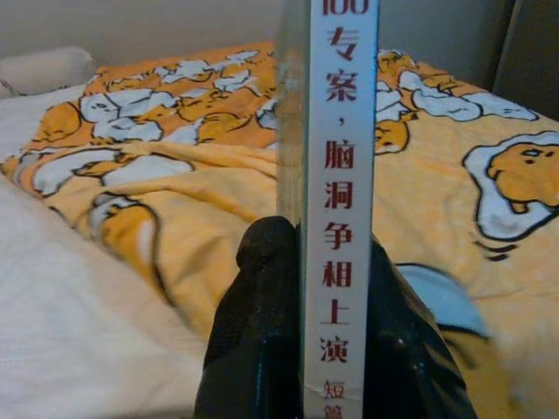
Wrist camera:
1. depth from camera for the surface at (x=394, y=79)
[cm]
77.0 centimetres
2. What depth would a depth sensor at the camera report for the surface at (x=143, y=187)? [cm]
39.1 centimetres
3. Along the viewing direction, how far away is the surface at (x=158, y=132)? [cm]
69.0 centimetres
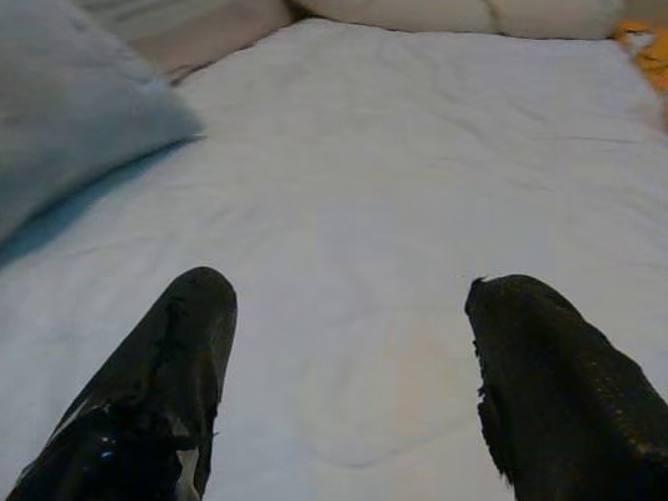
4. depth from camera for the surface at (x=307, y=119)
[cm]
63.4 centimetres
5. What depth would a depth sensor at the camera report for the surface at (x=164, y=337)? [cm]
7.3 centimetres
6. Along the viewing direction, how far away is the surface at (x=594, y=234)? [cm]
45.4 centimetres
